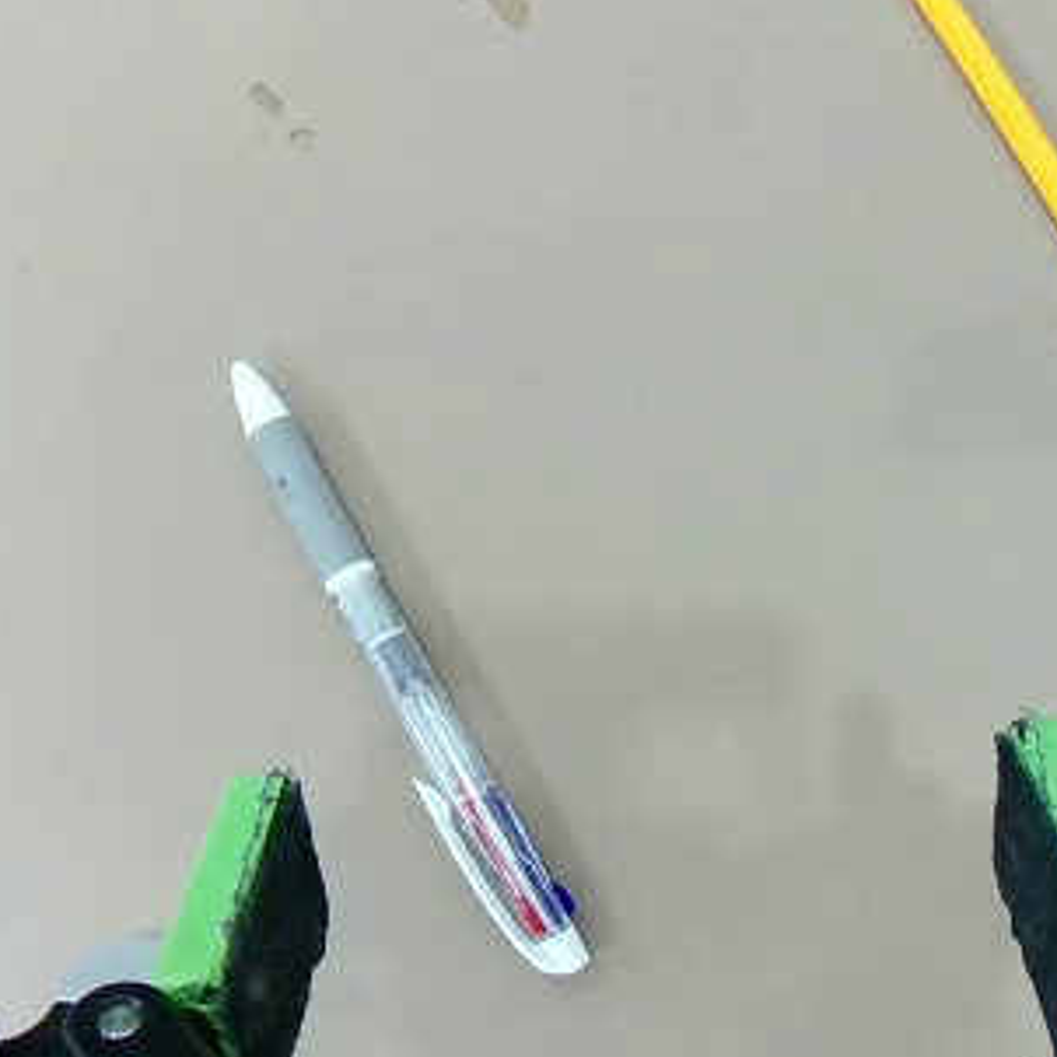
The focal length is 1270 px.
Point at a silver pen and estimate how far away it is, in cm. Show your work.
Location: (397, 670)
Edge pixels: (232, 388), (567, 975)
Span in pixels = √((567 - 232)² + (975 - 388)²) = 676 px
Real span ≈ 13.9 cm
Depth = focal length × real span / span in pixels = 1270 × 13.9 / 676 = 26.1 cm
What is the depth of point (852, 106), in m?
0.254
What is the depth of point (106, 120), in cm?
28.4
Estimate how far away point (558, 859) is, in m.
0.248
